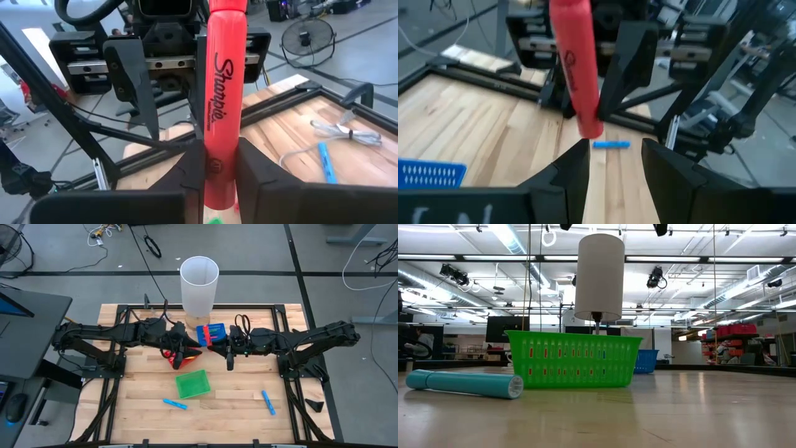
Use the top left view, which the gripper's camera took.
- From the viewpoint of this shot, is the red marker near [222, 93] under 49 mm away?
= no
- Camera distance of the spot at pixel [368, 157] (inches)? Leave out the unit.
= 16.7
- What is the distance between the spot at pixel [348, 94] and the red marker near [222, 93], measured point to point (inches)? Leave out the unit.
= 24.7
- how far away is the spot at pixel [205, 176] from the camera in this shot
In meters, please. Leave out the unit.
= 0.097
